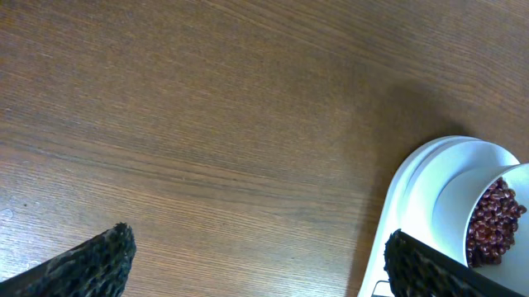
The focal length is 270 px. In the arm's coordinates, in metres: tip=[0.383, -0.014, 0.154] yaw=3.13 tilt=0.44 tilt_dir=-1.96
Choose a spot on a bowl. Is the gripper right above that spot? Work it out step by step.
Bowl: at (464, 190)
Going straight down, the gripper lands at: (234, 176)
Gap right in the picture: about 0.193 m
Gap up in the picture: about -0.007 m
Picture right, in the arm's axes = (cos(yaw), sin(yaw)) = (cos(3.13), sin(3.13)) = (-1.000, 0.012)
Picture up, in the arm's axes = (-sin(yaw), cos(yaw)) = (-0.012, -1.000)
Move = gap right * picture right + gap up * picture up = 0.193 * (-1.000, 0.012) + (-0.007) * (-0.012, -1.000) = (-0.193, 0.009) m
Target = tip + move = (0.383, -0.014) + (-0.193, 0.009) = (0.190, -0.005) m
Length of the move = sqrt((-0.193)^2 + 0.009^2) = 0.193 m
Lined up (within 0.02 m)? 0.193 >= 0.02, so no
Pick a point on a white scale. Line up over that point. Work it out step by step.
White scale: at (450, 155)
Going straight down, the gripper lands at: (234, 176)
Gap right in the picture: about 0.202 m
Gap up in the picture: about 0.022 m
Picture right, in the arm's axes = (cos(yaw), sin(yaw)) = (cos(3.13), sin(3.13)) = (-1.000, 0.012)
Picture up, in the arm's axes = (-sin(yaw), cos(yaw)) = (-0.012, -1.000)
Move = gap right * picture right + gap up * picture up = 0.202 * (-1.000, 0.012) + 0.022 * (-0.012, -1.000) = (-0.202, -0.020) m
Target = tip + move = (0.383, -0.014) + (-0.202, -0.020) = (0.181, -0.034) m
Length of the move = sqrt((-0.202)^2 + (-0.020)^2) = 0.203 m
Lined up already (within 0.02 m)? 0.203 >= 0.02, so no
